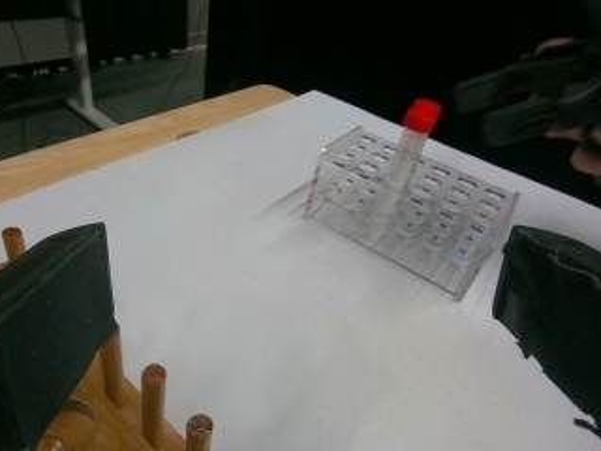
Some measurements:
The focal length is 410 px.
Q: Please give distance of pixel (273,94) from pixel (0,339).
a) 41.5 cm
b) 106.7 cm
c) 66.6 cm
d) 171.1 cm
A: c
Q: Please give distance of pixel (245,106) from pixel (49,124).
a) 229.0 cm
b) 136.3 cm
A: b
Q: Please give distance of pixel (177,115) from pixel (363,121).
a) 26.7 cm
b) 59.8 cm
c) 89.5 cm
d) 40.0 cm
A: a
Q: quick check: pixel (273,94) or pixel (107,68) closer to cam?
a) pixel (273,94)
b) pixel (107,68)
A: a
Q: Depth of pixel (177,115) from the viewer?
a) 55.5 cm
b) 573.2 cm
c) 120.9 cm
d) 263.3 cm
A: a
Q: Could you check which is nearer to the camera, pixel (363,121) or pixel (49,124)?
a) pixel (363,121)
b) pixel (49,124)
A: a
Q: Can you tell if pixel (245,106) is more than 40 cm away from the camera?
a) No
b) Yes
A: b
